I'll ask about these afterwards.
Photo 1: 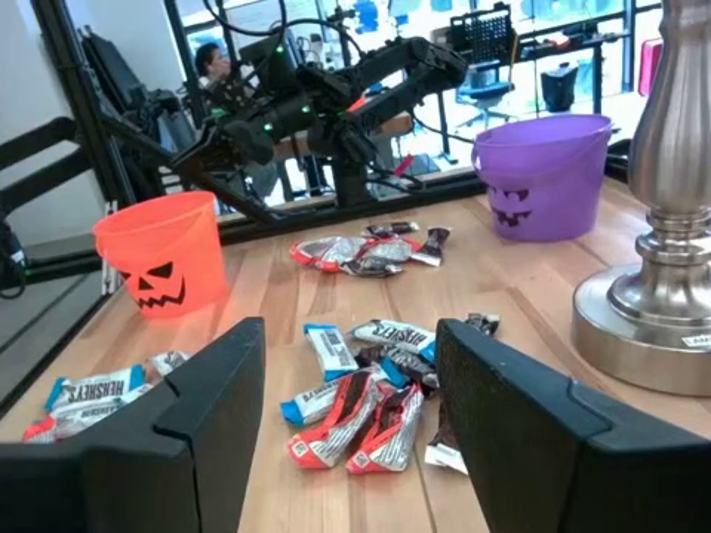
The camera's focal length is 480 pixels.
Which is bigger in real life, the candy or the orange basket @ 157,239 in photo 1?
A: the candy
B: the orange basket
B
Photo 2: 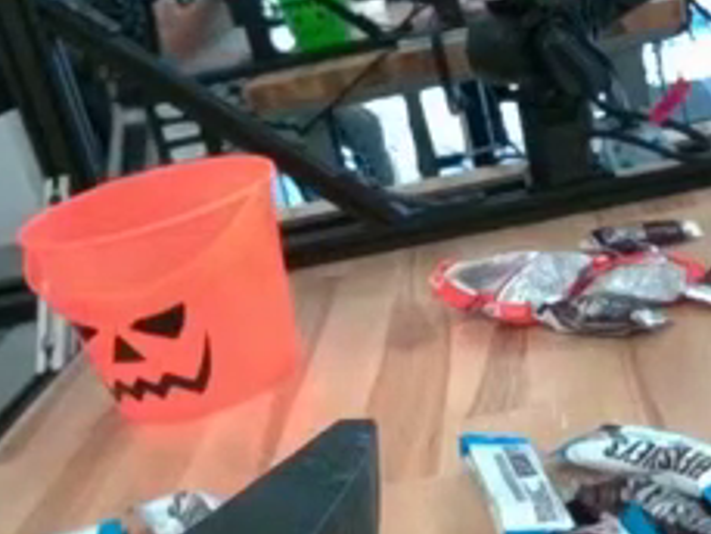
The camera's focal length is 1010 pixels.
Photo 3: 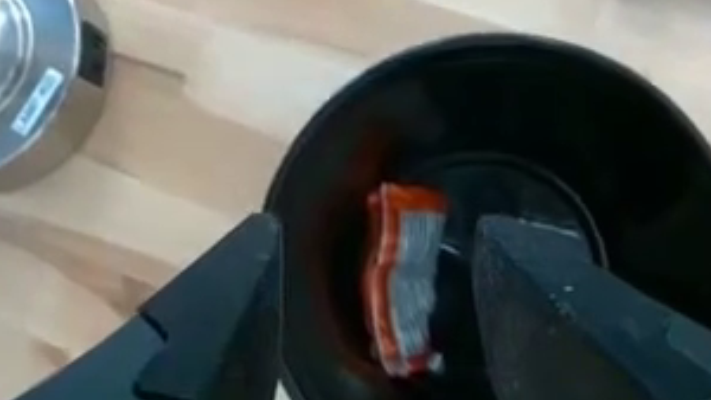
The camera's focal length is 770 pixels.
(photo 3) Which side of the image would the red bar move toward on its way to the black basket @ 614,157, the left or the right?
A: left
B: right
B
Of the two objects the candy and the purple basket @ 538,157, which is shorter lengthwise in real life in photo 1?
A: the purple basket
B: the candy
B
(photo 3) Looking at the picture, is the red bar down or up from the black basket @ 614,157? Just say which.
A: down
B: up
A
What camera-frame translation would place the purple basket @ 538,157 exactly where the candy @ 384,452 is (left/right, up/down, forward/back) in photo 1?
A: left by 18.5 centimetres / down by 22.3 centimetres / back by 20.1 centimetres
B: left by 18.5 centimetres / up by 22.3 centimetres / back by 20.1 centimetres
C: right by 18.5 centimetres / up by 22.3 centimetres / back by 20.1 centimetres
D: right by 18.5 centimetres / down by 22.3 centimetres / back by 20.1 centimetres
A
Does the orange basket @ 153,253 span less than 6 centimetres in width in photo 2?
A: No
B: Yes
A
